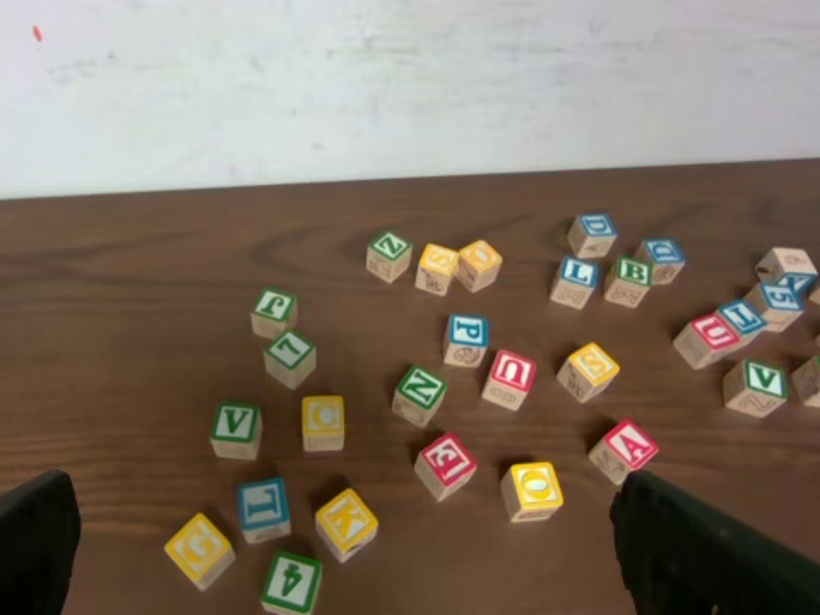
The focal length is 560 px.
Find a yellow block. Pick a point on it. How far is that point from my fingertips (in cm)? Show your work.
Where the fingertips would meet: at (335, 504), depth: about 9.5 cm
Yellow block: at (197, 545), depth: about 34.2 cm
Forward = object depth - fingertip depth = 34.2 - 9.5 = 24.7 cm
Right of the fingertips: about -8.8 cm
Down from the fingertips: about 11.3 cm
Straight-line distance = sqrt(forward^2 + right^2 + down^2) = sqrt(24.7^2 + (-8.8)^2 + 11.3^2) = 28.6 cm
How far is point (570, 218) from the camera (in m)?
0.576
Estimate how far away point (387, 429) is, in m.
0.426
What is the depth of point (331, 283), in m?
0.513
